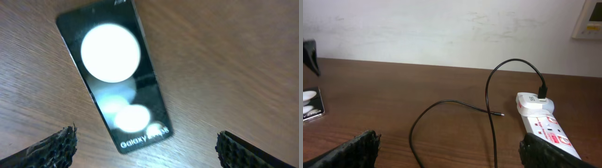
Q1. What is the projected distance from the fingertips to the white socket at 546,127 along the approach direction (cm)? Digits only.
A1. 16.8

Q2. Gripper needs to go left or right to reach the white socket at 546,127?
A2. right

